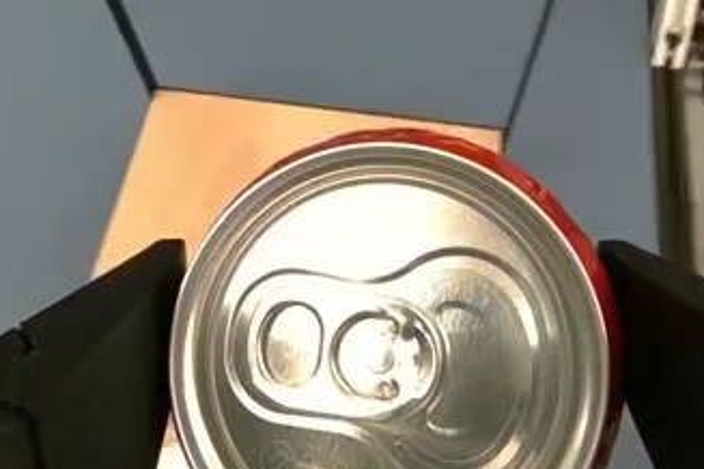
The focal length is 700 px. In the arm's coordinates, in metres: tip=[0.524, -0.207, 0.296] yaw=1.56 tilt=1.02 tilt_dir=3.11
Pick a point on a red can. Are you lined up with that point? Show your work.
Red can: at (386, 340)
Going straight down, the gripper lands at: (393, 275)
Gap right in the image ≈ -0.004 m
Gap up in the image ≈ -0.017 m
Image right, in the arm's axes = (cos(yaw), sin(yaw)) = (cos(1.56), sin(1.56)) = (0.011, 1.000)
Image up, in the arm's axes = (-sin(yaw), cos(yaw)) = (-1.000, 0.011)
Move = gap right * image right + gap up * image up = -0.004 * (0.011, 1.000) + (-0.017) * (-1.000, 0.011) = (0.017, -0.004) m
New position = tip + move = (0.524, -0.207) + (0.017, -0.004) = (0.541, -0.211) m
Length of the move = sqrt(0.017^2 + (-0.004)^2) = 0.017 m
Lined up (within 0.02 m)? 0.017 < 0.02, so yes
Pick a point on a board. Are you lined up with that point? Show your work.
Board: at (278, 128)
Going straight down, the gripper lands at: (393, 275)
Gap right in the image ≈ -0.035 m
Gap up in the image ≈ 0.215 m
Image right, in the arm's axes = (cos(yaw), sin(yaw)) = (cos(1.56), sin(1.56)) = (0.011, 1.000)
Image up, in the arm's axes = (-sin(yaw), cos(yaw)) = (-1.000, 0.011)
Move = gap right * image right + gap up * image up = -0.035 * (0.011, 1.000) + 0.215 * (-1.000, 0.011) = (-0.215, -0.033) m
New position = tip + move = (0.524, -0.207) + (-0.215, -0.033) = (0.309, -0.240) m
Length of the move = sqrt((-0.215)^2 + (-0.033)^2) = 0.218 m
Lined up (within 0.02 m)? 0.218 >= 0.02, so no
